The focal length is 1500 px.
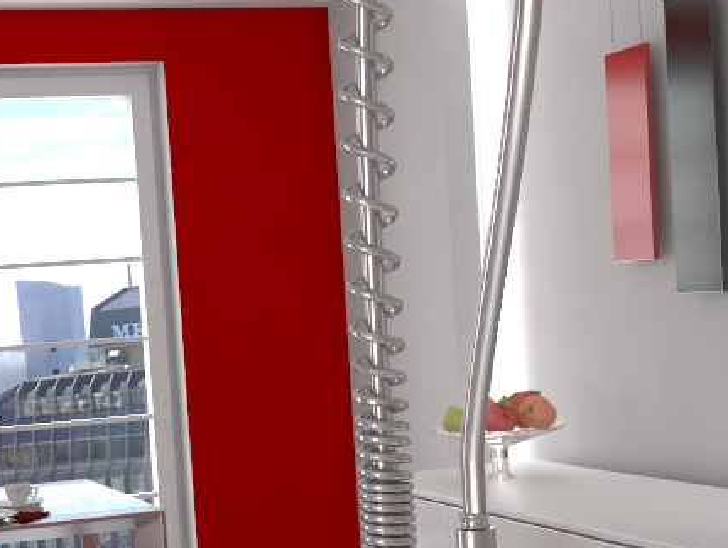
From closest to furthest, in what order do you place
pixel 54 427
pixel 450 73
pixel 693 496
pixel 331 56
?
pixel 693 496, pixel 450 73, pixel 54 427, pixel 331 56

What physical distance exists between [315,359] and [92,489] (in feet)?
7.37

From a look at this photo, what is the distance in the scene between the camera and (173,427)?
587cm

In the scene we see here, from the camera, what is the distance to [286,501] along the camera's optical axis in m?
5.91

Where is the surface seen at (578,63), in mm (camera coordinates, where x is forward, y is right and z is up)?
(4793, 650, 639)

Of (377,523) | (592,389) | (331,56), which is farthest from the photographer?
(331,56)

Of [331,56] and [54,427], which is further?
[331,56]

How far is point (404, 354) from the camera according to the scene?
5.55 meters

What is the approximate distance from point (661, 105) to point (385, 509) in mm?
3637

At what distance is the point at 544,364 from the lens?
505 cm

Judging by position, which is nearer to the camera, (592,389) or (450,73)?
(592,389)

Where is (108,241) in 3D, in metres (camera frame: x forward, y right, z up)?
(5.79, -0.99, 0.13)

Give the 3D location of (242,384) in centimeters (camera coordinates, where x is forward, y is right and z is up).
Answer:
(586, -48, -43)

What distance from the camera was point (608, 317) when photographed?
15.4ft

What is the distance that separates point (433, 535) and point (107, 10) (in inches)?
99.3

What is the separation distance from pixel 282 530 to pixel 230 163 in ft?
4.79

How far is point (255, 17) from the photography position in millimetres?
5942

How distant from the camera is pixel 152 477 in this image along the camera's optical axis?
582cm

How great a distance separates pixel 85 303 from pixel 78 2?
113cm

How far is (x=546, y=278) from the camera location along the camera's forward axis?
5.02m

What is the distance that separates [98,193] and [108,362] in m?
0.66

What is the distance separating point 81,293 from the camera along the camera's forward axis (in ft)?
18.8
